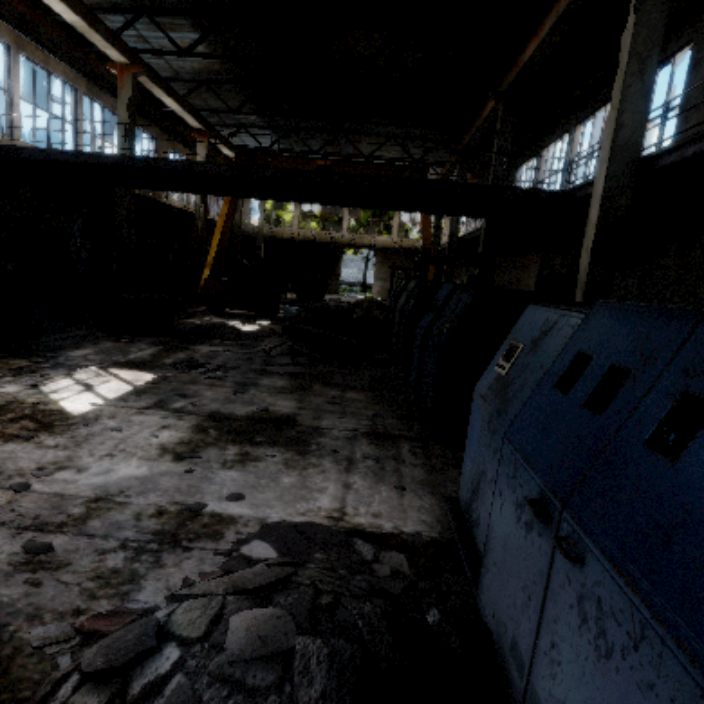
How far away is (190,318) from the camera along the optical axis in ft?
60.1

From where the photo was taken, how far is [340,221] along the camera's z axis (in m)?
62.2

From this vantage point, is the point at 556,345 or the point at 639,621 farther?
the point at 556,345

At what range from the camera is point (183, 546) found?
145 inches

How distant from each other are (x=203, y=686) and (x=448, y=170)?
110 feet

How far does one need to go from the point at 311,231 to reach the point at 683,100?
34368 mm

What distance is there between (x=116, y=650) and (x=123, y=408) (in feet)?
16.7

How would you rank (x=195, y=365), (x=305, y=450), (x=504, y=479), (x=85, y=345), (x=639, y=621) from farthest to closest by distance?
1. (x=85, y=345)
2. (x=195, y=365)
3. (x=305, y=450)
4. (x=504, y=479)
5. (x=639, y=621)

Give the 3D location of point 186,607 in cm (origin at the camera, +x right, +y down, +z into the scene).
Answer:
(-75, 115, 246)

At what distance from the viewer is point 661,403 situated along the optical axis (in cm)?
209

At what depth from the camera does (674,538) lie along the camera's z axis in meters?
1.64

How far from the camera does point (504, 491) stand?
3144mm

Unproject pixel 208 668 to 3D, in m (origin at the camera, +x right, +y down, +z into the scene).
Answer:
(-0.56, 1.24, 2.12)

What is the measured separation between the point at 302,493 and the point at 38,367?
19.9 ft

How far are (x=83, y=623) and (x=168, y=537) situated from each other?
104 cm

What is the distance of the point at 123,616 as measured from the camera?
2866 millimetres

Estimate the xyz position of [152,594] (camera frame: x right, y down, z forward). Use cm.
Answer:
(-113, 138, 310)

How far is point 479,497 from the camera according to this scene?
415 centimetres

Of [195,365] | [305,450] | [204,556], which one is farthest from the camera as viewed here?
[195,365]

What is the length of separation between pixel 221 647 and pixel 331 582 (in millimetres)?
829

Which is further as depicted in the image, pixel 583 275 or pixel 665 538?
pixel 583 275

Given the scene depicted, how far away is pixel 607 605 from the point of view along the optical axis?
5.91 ft
